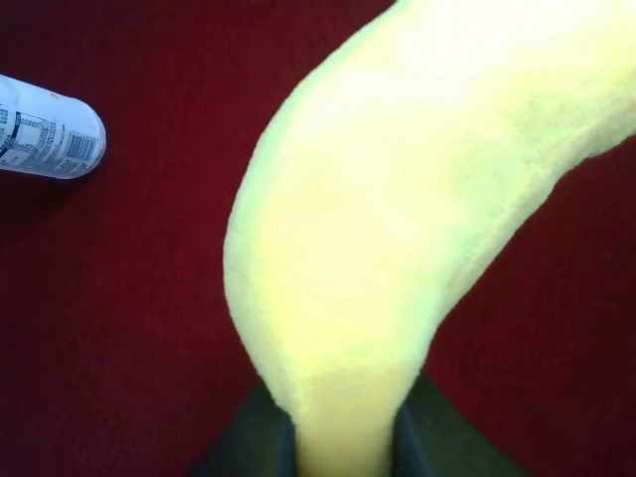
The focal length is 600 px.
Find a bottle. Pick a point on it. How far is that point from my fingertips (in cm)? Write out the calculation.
Where the fingertips would meet: pixel (339, 380), depth ≈ 12.0 cm
Bottle: pixel (50, 128), depth ≈ 32.2 cm
Forward = object depth - fingertip depth = 32.2 - 12.0 = 20.2 cm
Right of the fingertips ≈ -14.6 cm
Down from the fingertips ≈ -8.6 cm
Straight-line distance = sqrt(forward^2 + right^2 + down^2) = sqrt(20.2^2 + (-14.6)^2 + (-8.6)^2) = 26.4 cm
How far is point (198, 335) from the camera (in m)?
0.361
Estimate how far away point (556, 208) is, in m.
0.319
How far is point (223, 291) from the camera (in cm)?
35.8
